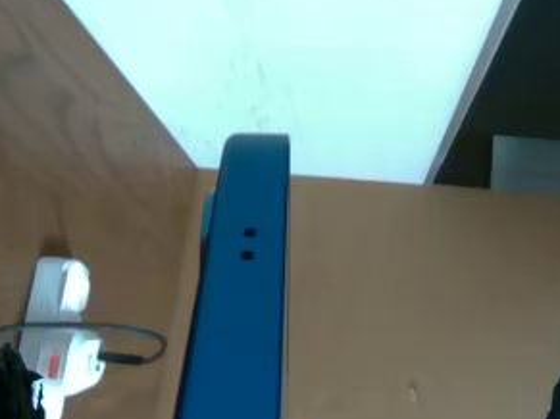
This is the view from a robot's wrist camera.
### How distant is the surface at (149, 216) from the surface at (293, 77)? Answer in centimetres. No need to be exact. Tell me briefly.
Taking depth into account, the surface at (293, 77) and the surface at (149, 216) are 29 centimetres apart.

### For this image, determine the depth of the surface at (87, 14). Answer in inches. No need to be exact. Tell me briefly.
The distance between the lens and the surface at (87, 14) is 22 inches.

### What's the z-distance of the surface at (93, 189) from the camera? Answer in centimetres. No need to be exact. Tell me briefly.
The surface at (93, 189) lies at roughly 63 centimetres from the camera.

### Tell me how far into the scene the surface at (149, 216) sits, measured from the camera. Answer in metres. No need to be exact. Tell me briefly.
The camera sees the surface at (149, 216) at a depth of 0.81 metres.

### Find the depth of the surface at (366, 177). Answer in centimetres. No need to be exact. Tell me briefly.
The surface at (366, 177) is at a depth of 96 centimetres.

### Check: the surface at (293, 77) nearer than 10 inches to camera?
nope

